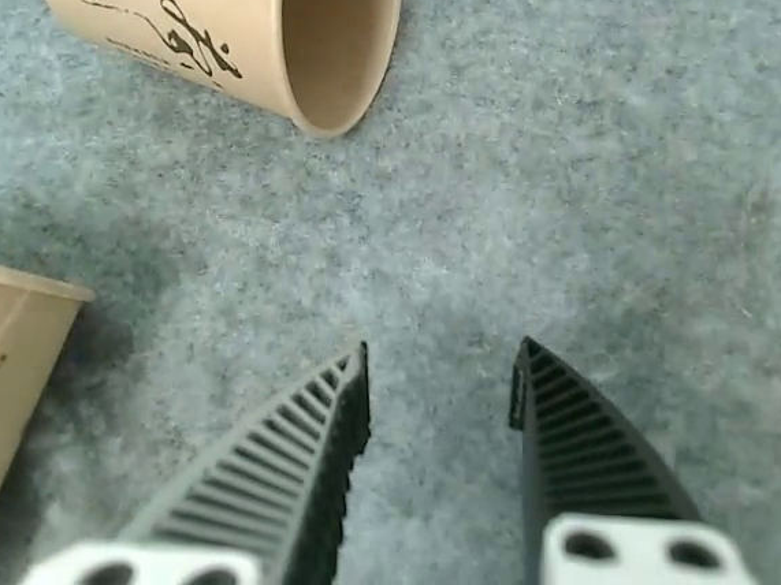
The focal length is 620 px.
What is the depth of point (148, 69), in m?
0.207
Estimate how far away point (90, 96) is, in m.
0.204
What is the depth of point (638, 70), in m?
0.204
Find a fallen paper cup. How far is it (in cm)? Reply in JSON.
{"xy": [218, 11], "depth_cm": 14.8}
